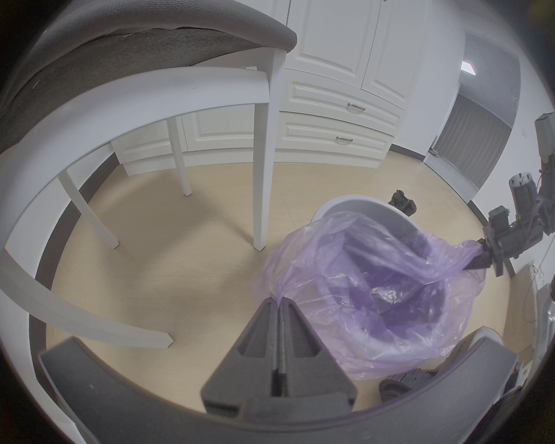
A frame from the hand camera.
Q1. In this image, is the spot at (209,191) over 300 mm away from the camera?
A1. Yep

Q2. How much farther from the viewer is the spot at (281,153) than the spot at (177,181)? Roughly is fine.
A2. 152 mm

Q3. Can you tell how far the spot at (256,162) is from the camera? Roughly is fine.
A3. 228 mm

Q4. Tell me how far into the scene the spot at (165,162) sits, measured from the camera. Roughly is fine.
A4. 607 mm

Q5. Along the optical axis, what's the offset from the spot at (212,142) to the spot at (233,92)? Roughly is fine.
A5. -491 mm

